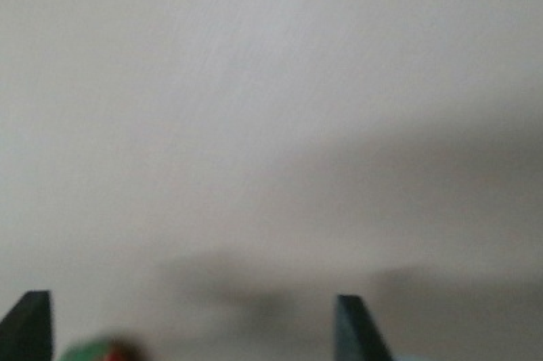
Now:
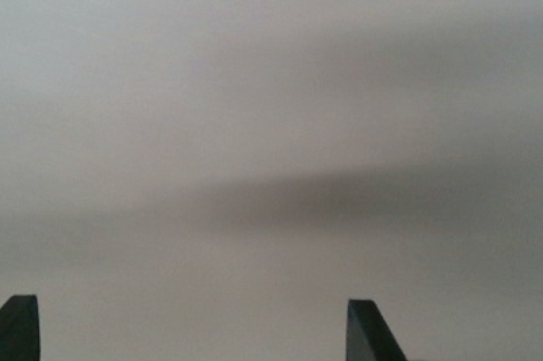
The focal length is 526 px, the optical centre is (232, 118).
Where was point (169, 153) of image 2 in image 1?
out of view
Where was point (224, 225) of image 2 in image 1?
out of view
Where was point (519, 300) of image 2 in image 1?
out of view
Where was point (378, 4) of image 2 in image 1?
out of view
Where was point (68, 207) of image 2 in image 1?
out of view
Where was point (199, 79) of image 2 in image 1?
out of view
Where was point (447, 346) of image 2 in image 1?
out of view
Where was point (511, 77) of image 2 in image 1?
out of view
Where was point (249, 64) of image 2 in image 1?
out of view
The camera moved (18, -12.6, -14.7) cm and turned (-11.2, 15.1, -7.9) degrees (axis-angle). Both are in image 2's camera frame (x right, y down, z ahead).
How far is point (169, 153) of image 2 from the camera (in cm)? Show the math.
Same point in image 1: out of view, so can't triangulate
Estimated depth ≈ 30.2 cm
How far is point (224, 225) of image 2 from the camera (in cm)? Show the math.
Same point in image 1: out of view, so can't triangulate
Estimated depth ≈ 30.9 cm
